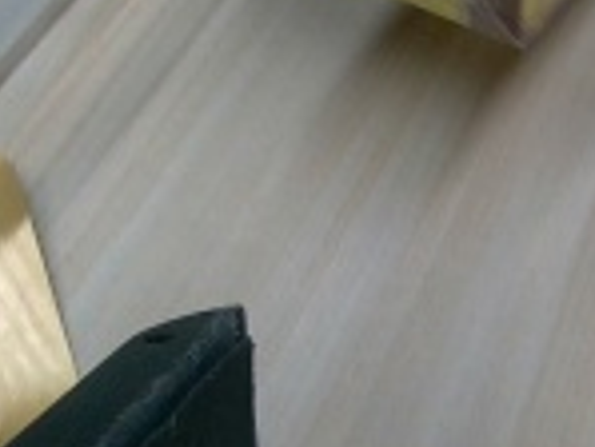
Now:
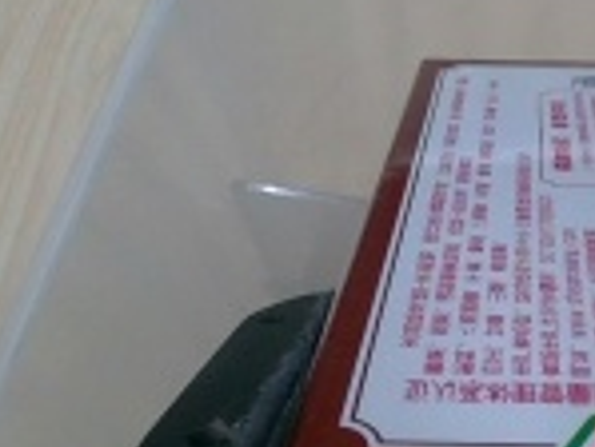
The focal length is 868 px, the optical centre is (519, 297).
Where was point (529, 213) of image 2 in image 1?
out of view
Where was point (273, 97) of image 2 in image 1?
out of view
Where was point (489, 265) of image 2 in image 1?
out of view
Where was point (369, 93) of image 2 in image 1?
out of view
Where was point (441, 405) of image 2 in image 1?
out of view
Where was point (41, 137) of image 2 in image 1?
out of view
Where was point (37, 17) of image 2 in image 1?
out of view
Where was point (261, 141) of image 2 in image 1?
out of view
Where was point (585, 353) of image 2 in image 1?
out of view
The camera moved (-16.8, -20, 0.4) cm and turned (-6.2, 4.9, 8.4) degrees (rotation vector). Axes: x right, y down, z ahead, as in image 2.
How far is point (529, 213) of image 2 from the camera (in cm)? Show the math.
Match in image 1: out of view, so can't triangulate
Depth ~ 10.7 cm
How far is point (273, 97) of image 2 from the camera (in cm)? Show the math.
Match in image 1: out of view, so can't triangulate
Depth ~ 17.5 cm
